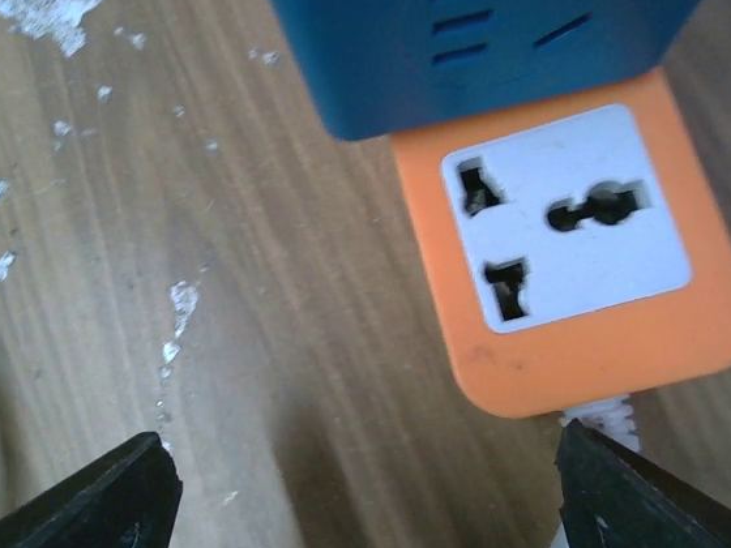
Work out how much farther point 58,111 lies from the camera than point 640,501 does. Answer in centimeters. 7.3
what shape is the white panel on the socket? It's a rectangle with rounded corners.
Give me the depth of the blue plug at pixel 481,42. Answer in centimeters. 7.1
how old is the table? The photo can't tell me the table's age.
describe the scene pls A wrist camera looks down at a worn brown wood-grain surface with whitish chipped patches. An orange socket unit with a white panel sits at the right, with a dark blue slotted object at the top partly over it. Two black gripper fingers show at the bottom corners.
